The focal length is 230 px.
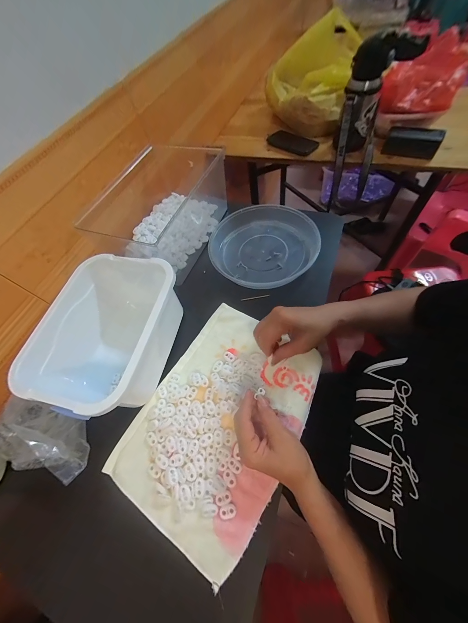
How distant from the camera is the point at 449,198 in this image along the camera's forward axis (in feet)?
3.832

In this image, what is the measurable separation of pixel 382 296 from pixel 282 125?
788mm

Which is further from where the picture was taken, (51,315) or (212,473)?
(51,315)

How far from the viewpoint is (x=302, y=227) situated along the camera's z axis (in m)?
0.528

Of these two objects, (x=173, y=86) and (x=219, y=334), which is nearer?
(x=219, y=334)

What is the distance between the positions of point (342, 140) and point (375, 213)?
109.5cm

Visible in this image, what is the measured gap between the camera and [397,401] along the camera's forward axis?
0.867 feet

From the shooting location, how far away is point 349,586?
25.8 cm

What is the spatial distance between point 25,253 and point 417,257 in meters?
1.420

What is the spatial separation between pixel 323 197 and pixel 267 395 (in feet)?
5.995

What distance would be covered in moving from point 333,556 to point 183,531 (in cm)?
18.7

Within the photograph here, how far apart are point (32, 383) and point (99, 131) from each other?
491 millimetres

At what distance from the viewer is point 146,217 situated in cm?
58.5

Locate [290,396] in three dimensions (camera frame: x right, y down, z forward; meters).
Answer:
(0.089, 0.135, 0.363)

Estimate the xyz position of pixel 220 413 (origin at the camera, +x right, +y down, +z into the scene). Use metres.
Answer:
(-0.022, 0.163, 0.367)

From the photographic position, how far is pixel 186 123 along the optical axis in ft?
3.920

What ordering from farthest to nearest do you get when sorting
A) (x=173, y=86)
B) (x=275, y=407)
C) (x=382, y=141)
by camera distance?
1. (x=173, y=86)
2. (x=382, y=141)
3. (x=275, y=407)

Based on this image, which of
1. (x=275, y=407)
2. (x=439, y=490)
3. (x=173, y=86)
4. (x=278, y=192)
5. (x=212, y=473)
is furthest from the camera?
(x=278, y=192)

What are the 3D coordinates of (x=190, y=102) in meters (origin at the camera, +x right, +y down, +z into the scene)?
(-0.207, -0.990, 1.083)

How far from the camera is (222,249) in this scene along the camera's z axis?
508mm

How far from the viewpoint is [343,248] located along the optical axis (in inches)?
58.54

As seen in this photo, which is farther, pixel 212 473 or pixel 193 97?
pixel 193 97

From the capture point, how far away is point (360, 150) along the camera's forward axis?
0.707 metres
